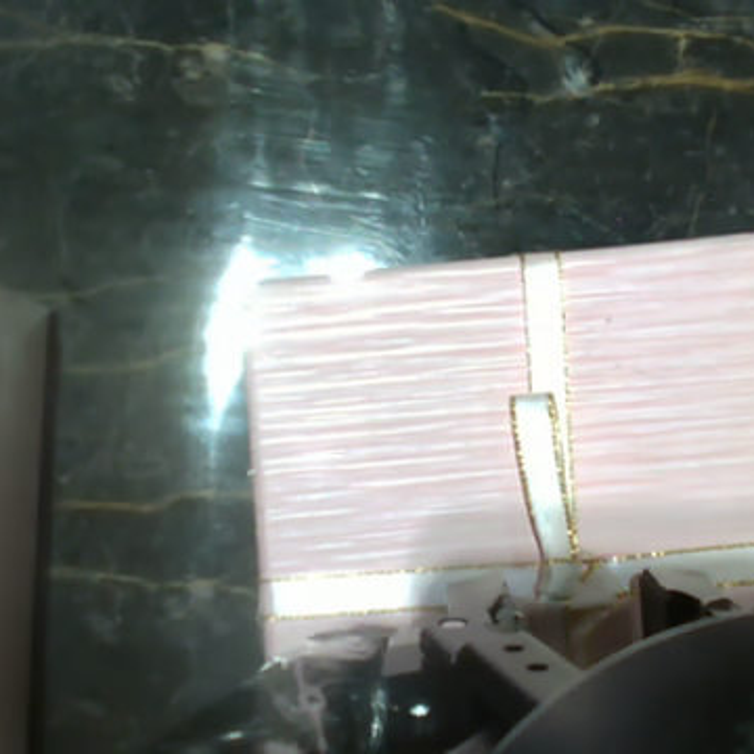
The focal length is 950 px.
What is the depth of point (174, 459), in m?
0.26
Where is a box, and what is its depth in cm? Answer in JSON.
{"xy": [694, 334], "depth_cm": 22.9}
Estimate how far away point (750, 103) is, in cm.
26.7
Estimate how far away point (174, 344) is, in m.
0.26
